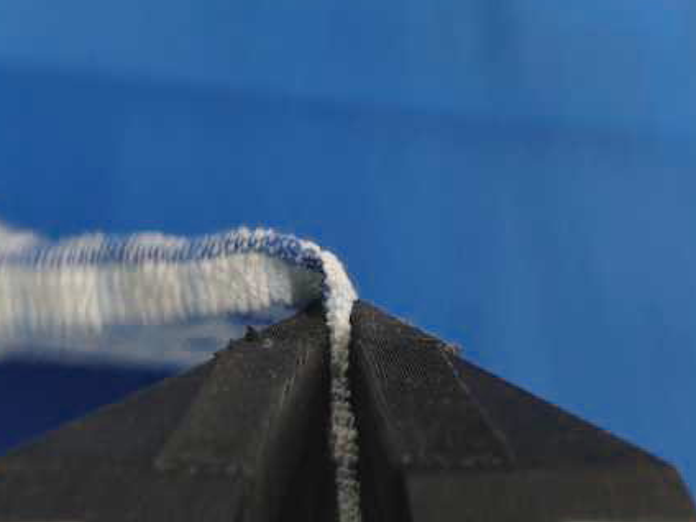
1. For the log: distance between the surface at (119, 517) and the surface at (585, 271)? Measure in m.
0.273
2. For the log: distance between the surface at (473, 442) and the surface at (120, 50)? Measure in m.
0.269
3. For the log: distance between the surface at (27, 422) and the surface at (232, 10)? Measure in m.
0.156
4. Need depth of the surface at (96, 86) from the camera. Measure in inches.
13.1
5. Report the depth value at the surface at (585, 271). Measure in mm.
343
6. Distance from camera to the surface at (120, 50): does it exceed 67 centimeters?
No
